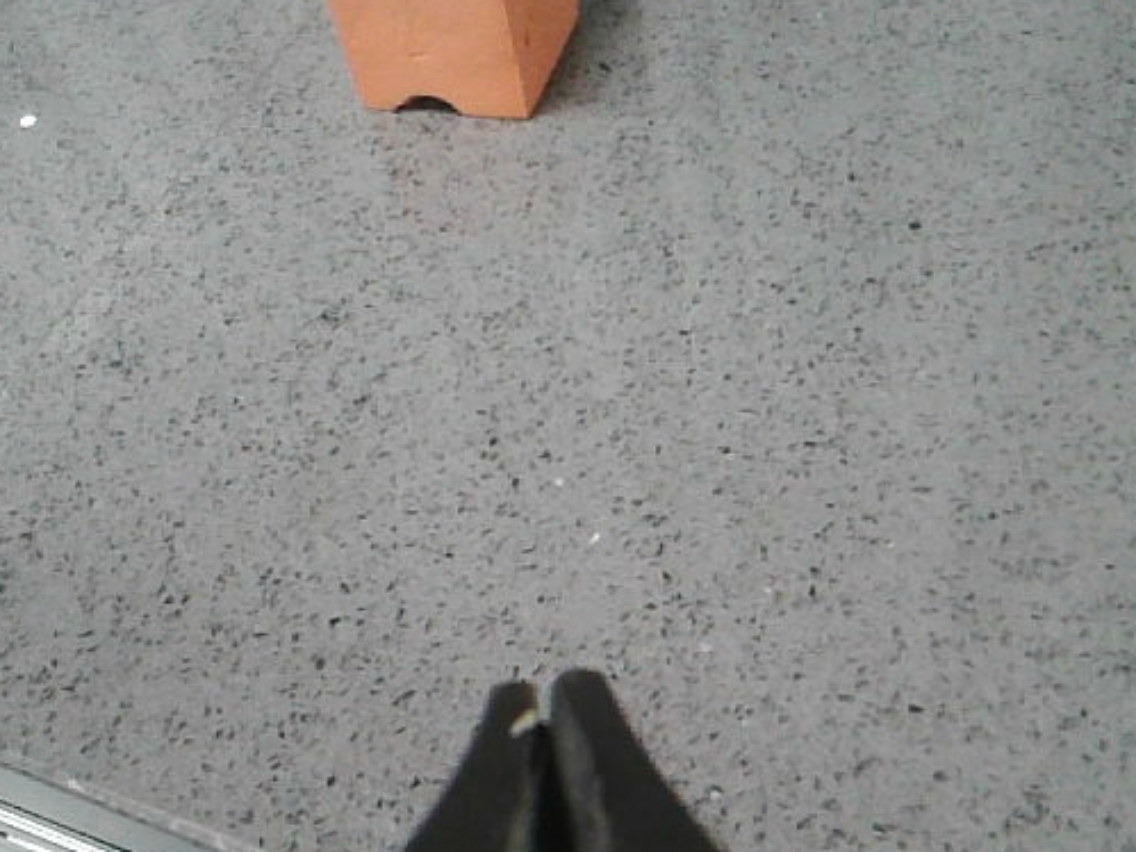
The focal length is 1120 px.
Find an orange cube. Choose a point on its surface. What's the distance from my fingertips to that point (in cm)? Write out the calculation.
Where the fingertips would meet: at (572, 764), depth ~ 11.7 cm
Orange cube: at (463, 21), depth ~ 34.8 cm
Forward = object depth - fingertip depth = 34.8 - 11.7 = 23.1 cm
Right of the fingertips ~ -2.8 cm
Down from the fingertips ~ -16.6 cm
Straight-line distance = sqrt(forward**2 + right**2 + down**2) = sqrt(23.1**2 + (-2.8)**2 + (-16.6)**2) = 28.6 cm
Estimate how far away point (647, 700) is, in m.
0.24
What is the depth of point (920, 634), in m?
0.24
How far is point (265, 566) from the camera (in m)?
0.28
